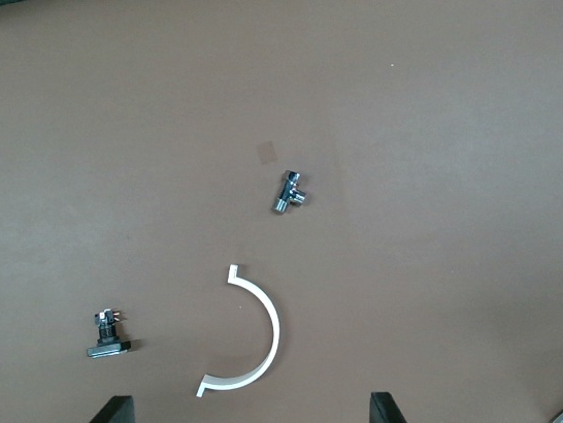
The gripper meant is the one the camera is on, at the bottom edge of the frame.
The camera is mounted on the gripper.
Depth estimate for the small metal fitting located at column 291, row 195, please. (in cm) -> 54.5 cm
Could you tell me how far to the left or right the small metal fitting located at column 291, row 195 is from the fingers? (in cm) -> 2.6 cm right
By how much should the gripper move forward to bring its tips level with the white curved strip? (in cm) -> 38.4 cm
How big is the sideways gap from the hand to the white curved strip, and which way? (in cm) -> 8.7 cm left
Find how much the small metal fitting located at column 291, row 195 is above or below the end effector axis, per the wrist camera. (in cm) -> 10.5 cm up
